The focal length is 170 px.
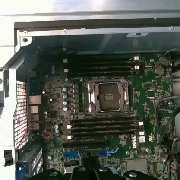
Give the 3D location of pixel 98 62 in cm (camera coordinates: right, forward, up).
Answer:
(1.7, 36.6, 5.9)

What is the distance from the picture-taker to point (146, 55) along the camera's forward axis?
378mm

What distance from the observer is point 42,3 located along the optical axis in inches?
15.11

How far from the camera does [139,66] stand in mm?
365

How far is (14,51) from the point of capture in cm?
21.0

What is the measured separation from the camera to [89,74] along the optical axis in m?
0.364

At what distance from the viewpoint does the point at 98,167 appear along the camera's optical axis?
11.1 centimetres

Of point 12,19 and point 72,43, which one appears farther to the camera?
point 12,19

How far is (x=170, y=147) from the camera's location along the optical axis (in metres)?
0.371

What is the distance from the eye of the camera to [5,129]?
202 millimetres

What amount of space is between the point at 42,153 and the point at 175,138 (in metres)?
0.277

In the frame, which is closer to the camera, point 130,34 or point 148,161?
point 130,34

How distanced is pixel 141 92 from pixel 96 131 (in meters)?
0.129

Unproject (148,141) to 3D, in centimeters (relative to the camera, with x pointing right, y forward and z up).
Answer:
(12.6, 37.0, -11.1)

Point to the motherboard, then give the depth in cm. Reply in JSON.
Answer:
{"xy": [150, 94], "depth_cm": 37.5}

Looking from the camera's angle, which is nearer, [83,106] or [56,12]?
[83,106]

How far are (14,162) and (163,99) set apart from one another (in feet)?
0.972

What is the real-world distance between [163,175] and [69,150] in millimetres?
210
